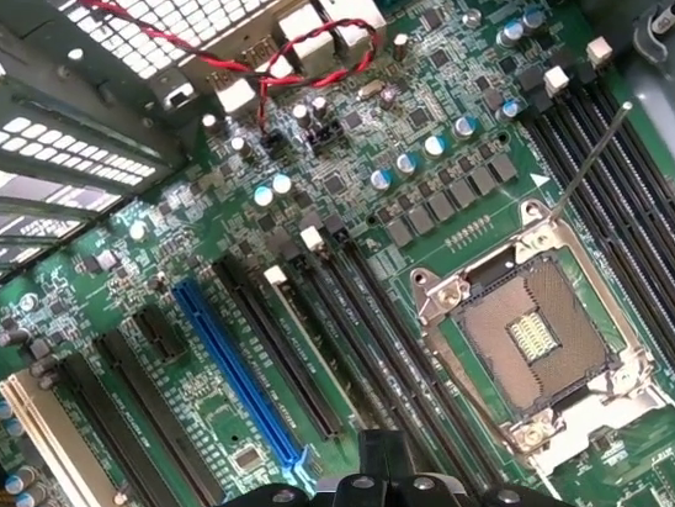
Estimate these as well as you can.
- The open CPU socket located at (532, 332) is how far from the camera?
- The estimated depth of the open CPU socket located at (532, 332) from the camera is 20.8 centimetres.
